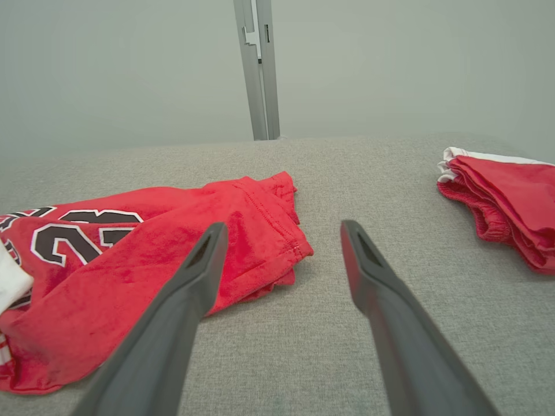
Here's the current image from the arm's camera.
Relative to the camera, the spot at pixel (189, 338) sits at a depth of 7 centimetres.
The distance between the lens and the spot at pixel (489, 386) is 18 centimetres.
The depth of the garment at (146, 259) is 23 centimetres.
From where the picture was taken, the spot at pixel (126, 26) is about 62 centimetres away.
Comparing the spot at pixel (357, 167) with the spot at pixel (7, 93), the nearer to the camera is the spot at pixel (357, 167).
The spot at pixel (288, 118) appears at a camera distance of 75 centimetres.
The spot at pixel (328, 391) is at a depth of 18 centimetres.
